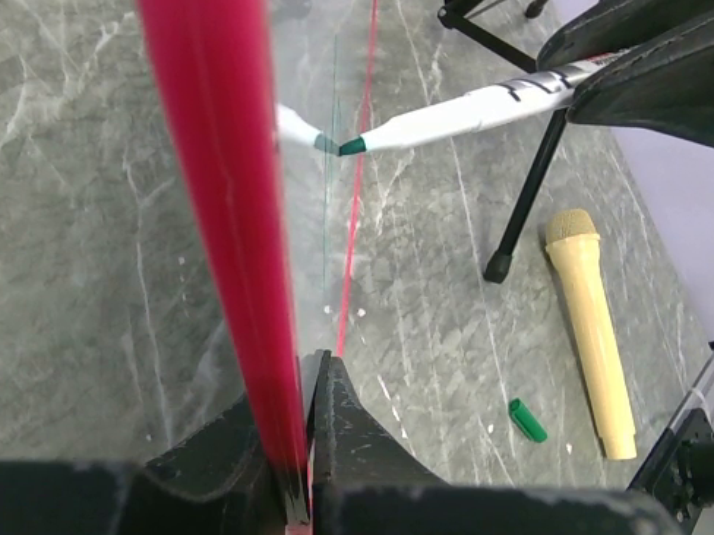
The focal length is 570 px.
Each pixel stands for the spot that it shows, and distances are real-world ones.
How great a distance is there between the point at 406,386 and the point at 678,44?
286 millimetres

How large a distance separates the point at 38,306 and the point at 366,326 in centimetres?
20.1

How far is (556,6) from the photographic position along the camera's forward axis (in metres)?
0.83

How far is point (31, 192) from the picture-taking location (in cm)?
26.6

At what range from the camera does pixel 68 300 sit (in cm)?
26.0

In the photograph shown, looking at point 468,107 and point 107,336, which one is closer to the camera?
point 468,107

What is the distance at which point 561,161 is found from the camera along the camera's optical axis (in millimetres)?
669

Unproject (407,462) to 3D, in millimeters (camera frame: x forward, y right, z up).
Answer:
(82, 7, -28)

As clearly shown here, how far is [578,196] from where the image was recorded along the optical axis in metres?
0.67

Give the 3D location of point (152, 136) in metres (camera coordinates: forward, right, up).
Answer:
(0.322, -0.115, 0.074)

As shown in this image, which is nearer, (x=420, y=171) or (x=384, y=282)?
(x=384, y=282)

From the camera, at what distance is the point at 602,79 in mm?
140

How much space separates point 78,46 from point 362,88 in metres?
0.22

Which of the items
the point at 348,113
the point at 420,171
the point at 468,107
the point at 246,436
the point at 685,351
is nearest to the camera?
the point at 246,436

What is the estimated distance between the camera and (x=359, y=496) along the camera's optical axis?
0.03 meters

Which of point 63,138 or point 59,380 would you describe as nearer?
point 59,380

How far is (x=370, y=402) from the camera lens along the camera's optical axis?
36.2 cm

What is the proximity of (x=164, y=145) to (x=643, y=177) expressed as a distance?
731mm

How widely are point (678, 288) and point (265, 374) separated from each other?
2.742 feet

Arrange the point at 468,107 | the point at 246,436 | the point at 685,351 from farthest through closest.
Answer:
the point at 685,351, the point at 468,107, the point at 246,436

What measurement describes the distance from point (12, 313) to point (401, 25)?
1.399 feet

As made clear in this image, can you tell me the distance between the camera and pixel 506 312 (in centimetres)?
49.7

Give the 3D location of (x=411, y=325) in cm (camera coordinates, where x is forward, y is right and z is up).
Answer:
(41.2, 3.9, -4.2)
